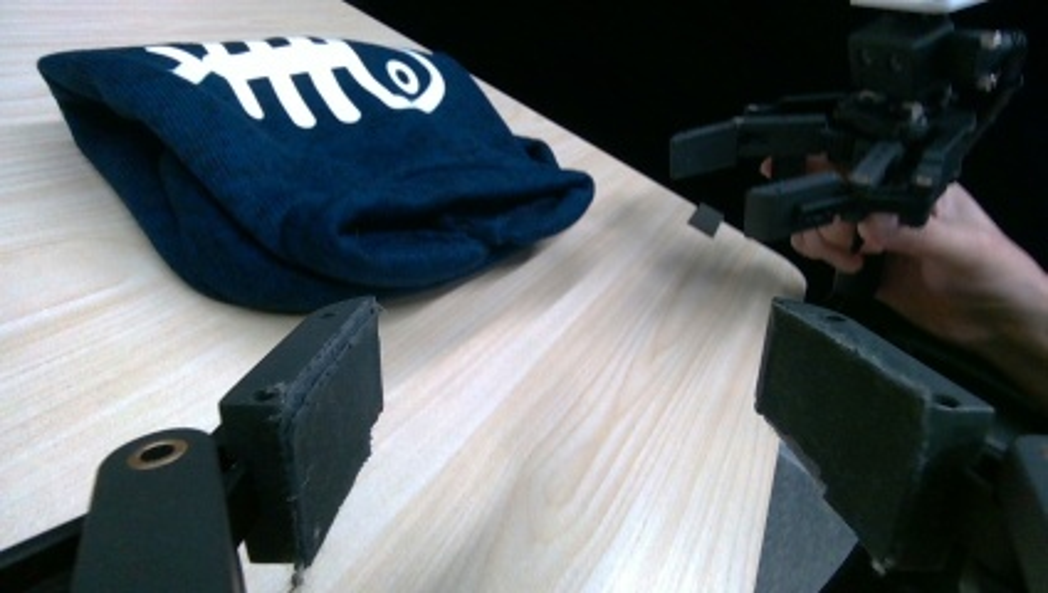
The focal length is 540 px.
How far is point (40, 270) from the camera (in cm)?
17.4
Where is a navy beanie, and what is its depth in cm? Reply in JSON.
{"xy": [307, 174], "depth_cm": 19.8}
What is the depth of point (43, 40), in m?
0.276
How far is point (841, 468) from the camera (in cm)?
7.9
